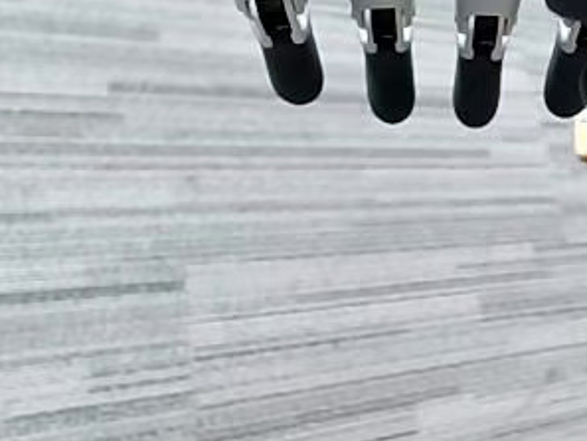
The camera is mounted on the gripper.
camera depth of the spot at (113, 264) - 0.636 metres
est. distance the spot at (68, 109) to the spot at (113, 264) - 0.162 metres
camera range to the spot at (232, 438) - 0.604 metres
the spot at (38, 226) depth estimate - 0.637 metres
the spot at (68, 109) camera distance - 0.676 metres
